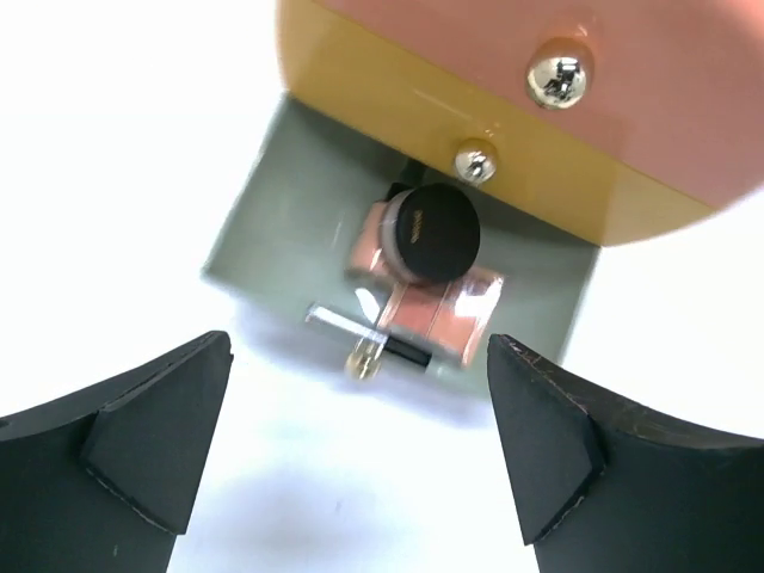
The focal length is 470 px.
Prompt: How far must the fingertips go to be at the black round compact?
Response: Looks like 0.158 m.

